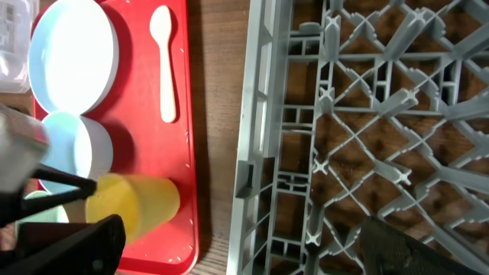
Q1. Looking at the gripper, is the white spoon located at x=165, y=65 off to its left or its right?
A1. I'm going with left.

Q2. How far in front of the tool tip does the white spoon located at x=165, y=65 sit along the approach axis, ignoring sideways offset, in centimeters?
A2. That'd be 26.5 cm.

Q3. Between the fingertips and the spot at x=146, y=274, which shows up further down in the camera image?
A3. In the camera image, the spot at x=146, y=274 appears further down.

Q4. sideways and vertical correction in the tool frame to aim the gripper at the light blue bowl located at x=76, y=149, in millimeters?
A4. It's 260 mm left and 106 mm down.

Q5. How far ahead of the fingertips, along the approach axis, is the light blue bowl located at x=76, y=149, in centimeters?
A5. I'd say 26.8 cm.

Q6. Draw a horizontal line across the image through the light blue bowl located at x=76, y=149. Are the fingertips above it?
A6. No.

